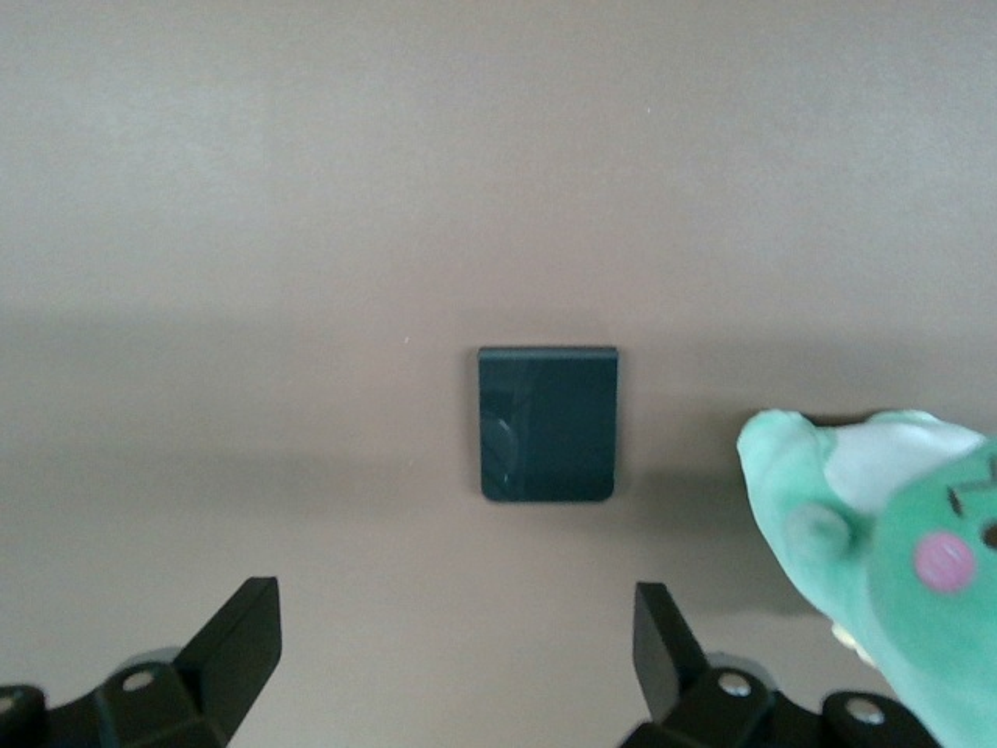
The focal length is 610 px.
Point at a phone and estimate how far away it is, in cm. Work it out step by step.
Position in the image: (546, 423)
Edge pixels: (548, 346), (548, 502)
Span in pixels = 502 - 346 = 156 px
True span ≈ 8.5 cm
Distance from the camera = focal length · true span / span in pixels = 610 · 8.5 / 156 = 33.2 cm
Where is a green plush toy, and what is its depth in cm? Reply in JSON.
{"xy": [888, 538], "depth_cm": 20.3}
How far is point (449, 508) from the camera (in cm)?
34.0
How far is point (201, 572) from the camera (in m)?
0.354
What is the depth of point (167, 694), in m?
0.104
